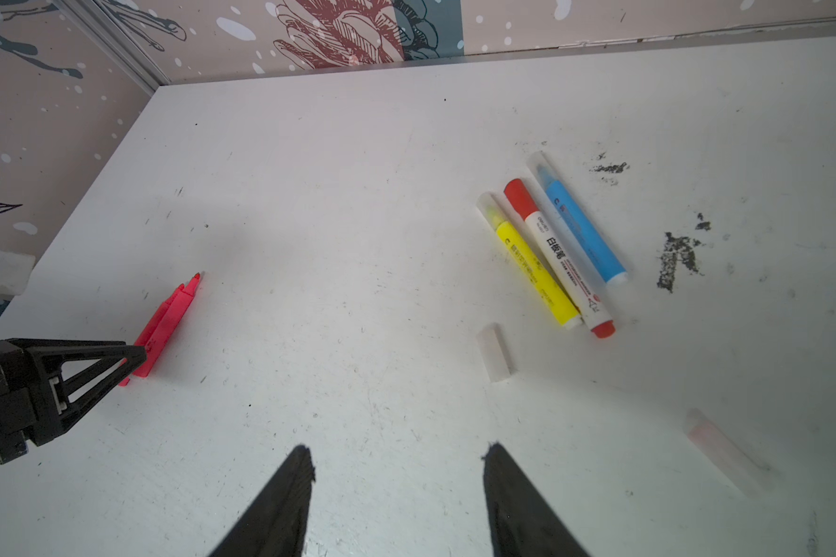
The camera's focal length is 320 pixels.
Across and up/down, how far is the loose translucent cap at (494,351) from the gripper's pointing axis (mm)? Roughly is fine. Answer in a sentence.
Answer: To center the loose translucent cap at (494,351) on the tool axis, the gripper moves 77 mm right and 72 mm down.
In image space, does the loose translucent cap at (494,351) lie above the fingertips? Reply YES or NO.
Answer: YES.
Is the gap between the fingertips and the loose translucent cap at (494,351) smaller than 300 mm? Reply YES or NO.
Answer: YES
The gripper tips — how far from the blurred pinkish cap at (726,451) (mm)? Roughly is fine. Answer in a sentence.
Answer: The fingertips are 227 mm from the blurred pinkish cap at (726,451).
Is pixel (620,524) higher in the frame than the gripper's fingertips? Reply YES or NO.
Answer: NO.
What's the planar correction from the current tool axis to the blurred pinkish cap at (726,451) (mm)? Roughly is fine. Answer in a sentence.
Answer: Aligning the claw with the blurred pinkish cap at (726,451) in the gripper frame takes 200 mm right and 87 mm down.
